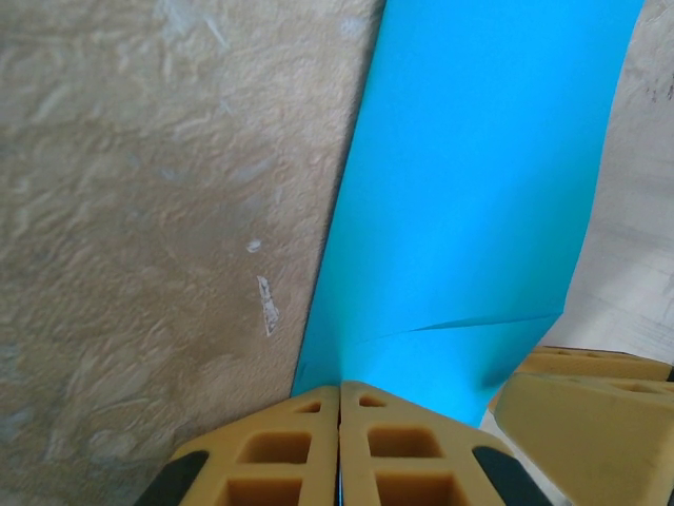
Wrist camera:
Along the gripper's pointing direction, how far is the fingertip plane from the paper at (474, 211) (metres)? Format: JSON
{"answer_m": 0.026}
Tell me the sideways distance I'd have to cover to line up with the paper at (474, 211). Answer in metres. Format: JSON Use signs: + is right.
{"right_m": 0.034}
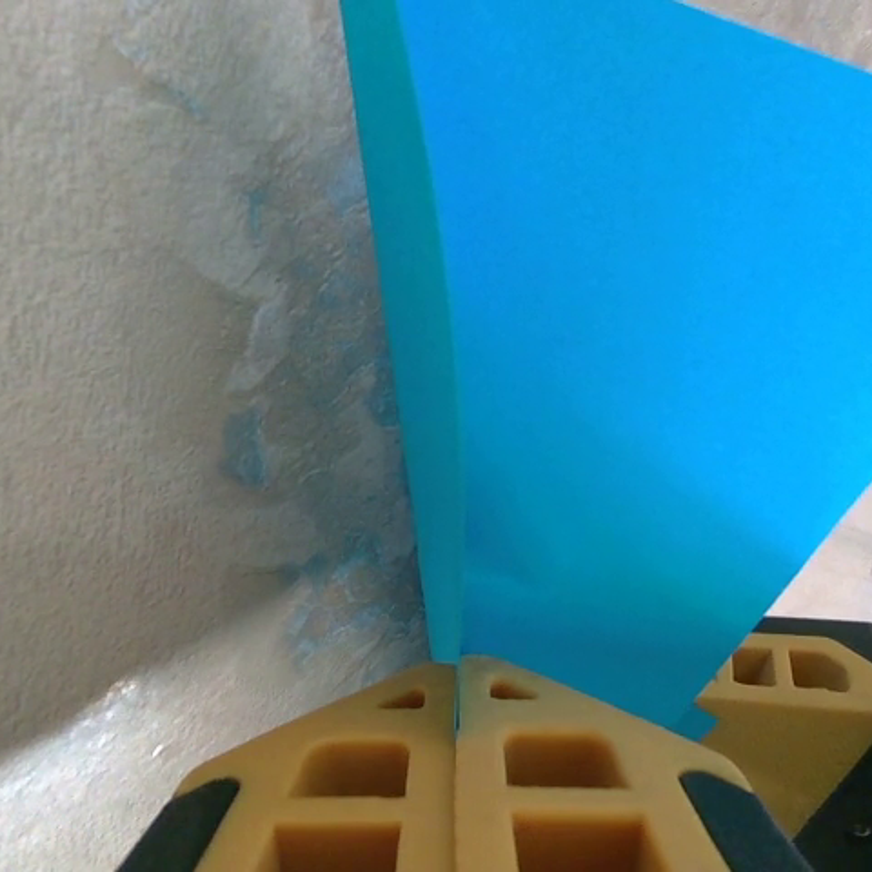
Along the gripper's pointing direction, how far is the fingertip plane from the plane at (673, 364) (metres)? Format: JSON
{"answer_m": 0.025}
Tell me the sideways distance I'd have to cover to line up with the plane at (673, 364). Answer in metres. Format: JSON Count right as positive.
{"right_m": 0.031}
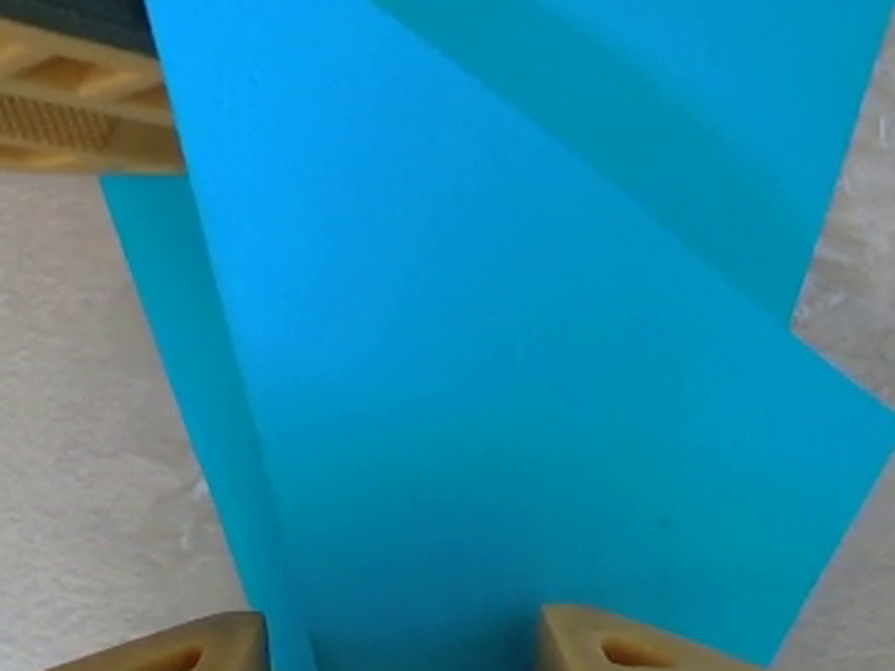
Along the gripper's pointing direction, how far is the fingertip plane from the paper at (555, 282) (metres)? Format: JSON
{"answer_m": 0.014}
Tell me the sideways distance I'd have to cover to line up with the paper at (555, 282). Answer in metres. Format: JSON Count right as positive.
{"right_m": 0.014}
